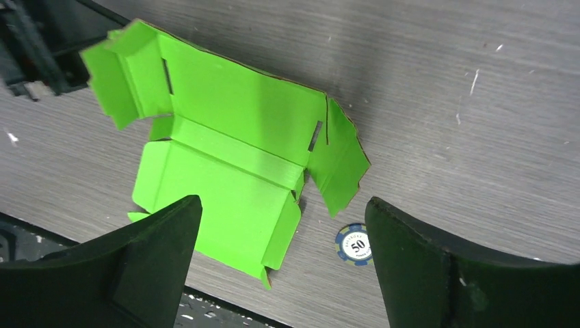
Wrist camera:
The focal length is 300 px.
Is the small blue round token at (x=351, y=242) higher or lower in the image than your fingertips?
Lower

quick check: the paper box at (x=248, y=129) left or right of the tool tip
Left

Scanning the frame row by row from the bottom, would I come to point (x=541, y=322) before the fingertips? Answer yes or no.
Yes

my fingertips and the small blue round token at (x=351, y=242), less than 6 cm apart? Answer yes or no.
No

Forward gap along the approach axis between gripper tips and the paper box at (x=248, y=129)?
3.7 in

